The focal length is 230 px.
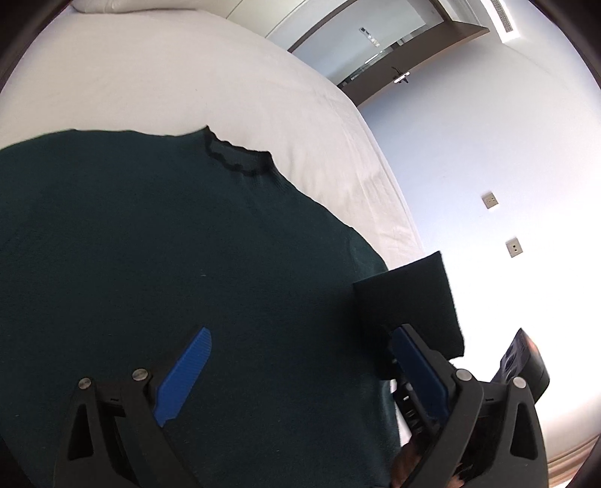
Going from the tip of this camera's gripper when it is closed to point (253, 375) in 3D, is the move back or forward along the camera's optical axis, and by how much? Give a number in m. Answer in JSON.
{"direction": "forward", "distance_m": 0.046}

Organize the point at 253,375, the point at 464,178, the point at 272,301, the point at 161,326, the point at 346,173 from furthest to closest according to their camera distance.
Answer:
the point at 464,178, the point at 346,173, the point at 272,301, the point at 253,375, the point at 161,326

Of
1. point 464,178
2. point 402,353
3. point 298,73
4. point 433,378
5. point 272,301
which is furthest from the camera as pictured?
point 464,178

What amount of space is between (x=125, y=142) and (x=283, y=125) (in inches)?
12.52

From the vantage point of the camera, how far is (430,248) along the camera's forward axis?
1.353 meters

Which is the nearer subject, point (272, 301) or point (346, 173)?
point (272, 301)

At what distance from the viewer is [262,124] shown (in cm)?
35.8

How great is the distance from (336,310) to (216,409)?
0.583 feet

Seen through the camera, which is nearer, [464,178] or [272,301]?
[272,301]

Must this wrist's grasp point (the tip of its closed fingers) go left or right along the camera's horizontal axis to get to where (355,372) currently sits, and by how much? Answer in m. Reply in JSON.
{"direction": "right", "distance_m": 0.066}

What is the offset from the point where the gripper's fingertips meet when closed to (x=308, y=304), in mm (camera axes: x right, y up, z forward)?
(8, -13, 116)

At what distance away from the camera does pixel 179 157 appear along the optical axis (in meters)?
0.206

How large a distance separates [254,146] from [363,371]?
353 millimetres

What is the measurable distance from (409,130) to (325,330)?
192.8 cm

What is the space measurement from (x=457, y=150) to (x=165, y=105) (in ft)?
5.720

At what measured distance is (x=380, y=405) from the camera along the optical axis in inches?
10.10

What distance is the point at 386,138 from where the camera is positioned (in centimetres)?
169.4

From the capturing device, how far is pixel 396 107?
5.330 ft

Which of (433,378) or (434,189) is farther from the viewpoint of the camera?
(434,189)

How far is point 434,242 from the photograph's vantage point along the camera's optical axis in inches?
52.65

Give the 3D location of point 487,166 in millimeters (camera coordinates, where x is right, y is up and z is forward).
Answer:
(1230, 620, 1066)

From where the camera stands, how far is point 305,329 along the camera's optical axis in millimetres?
231

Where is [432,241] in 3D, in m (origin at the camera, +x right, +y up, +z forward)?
(0.863, 0.125, 1.349)

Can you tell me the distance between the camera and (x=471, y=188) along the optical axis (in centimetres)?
116.4

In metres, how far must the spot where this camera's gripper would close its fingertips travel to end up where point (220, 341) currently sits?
0.081

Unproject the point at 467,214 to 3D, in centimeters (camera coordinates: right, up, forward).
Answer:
(105.8, 28.8, 117.9)

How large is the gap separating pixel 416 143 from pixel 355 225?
1593 mm
